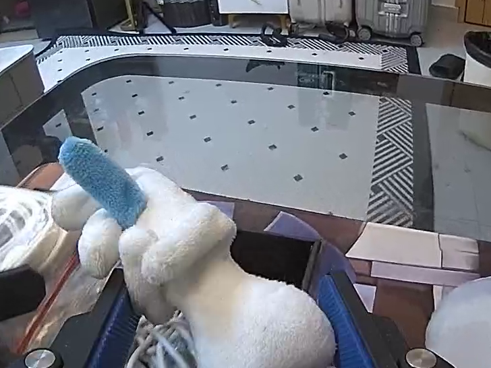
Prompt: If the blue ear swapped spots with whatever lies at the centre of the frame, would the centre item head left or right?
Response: Left

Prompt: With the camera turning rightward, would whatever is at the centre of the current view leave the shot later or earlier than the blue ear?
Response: Later

